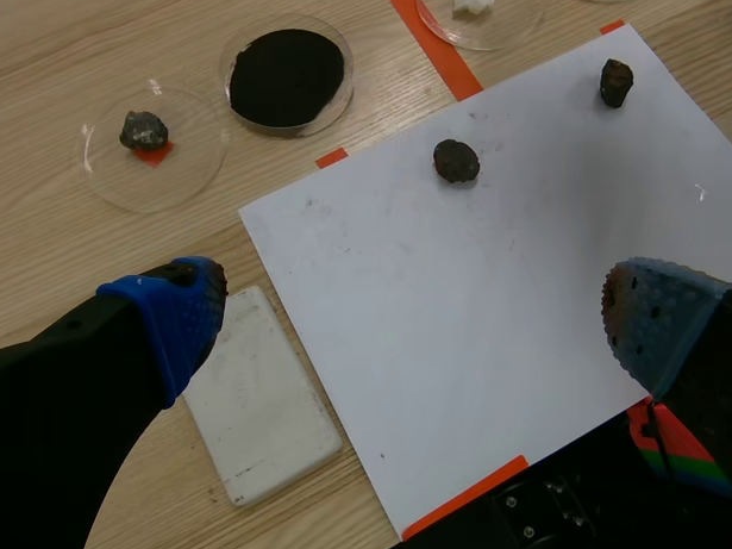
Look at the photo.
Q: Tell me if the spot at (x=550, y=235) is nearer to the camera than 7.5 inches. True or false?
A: false
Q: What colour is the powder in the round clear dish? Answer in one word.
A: Black
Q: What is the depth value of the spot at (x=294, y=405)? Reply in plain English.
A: Seen from the camera, the spot at (x=294, y=405) lies at a depth of 9.4 inches.
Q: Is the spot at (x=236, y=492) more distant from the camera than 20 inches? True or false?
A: false
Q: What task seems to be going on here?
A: A two-armed robot seems to be handling or sorting small rock-like samples on a table.
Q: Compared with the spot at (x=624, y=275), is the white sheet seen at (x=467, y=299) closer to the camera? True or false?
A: false
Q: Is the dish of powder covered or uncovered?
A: It looks uncovered
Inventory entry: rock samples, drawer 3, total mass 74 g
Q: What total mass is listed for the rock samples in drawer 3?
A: 74 g
